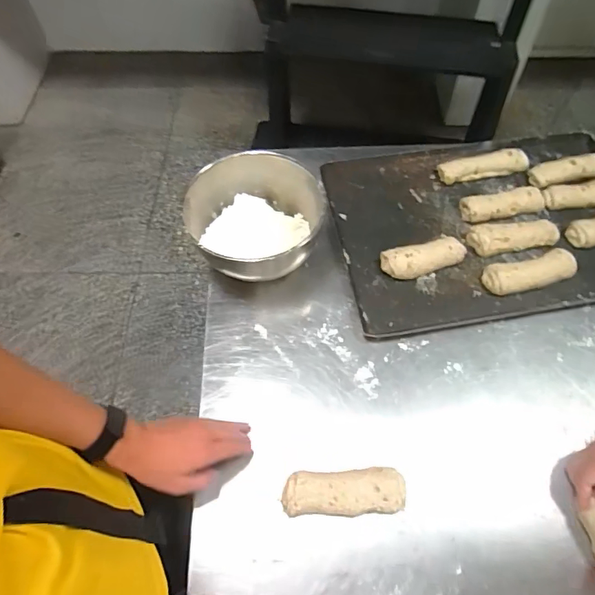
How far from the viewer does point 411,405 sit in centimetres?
66.6

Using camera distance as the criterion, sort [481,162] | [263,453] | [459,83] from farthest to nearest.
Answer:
[459,83]
[481,162]
[263,453]

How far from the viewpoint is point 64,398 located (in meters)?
0.467

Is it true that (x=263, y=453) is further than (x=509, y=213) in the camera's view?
No

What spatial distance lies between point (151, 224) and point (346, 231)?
3.761ft

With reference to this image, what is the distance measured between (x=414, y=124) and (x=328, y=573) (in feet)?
6.515

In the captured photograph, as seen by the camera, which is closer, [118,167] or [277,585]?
[277,585]

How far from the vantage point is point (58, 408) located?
0.462 m

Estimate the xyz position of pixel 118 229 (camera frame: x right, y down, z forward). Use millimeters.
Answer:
(-672, -255, 1769)

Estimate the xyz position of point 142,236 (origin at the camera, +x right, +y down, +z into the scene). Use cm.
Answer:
(-57.6, -22.8, 174.9)

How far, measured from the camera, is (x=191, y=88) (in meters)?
2.178

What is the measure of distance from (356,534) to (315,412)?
169 mm

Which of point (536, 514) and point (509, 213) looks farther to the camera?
point (509, 213)

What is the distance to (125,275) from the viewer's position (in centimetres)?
167.4

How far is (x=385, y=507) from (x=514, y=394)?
10.57 inches

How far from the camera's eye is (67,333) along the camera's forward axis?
156.5 centimetres

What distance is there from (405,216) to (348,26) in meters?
0.944

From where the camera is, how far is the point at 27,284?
164.4 centimetres

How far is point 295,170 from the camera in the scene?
749 millimetres

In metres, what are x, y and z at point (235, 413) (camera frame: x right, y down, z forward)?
(-0.091, 0.170, 0.675)

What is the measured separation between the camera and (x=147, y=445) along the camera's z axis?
0.526m

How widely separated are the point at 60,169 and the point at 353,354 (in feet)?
5.838

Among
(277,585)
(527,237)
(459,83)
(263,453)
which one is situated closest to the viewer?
(277,585)
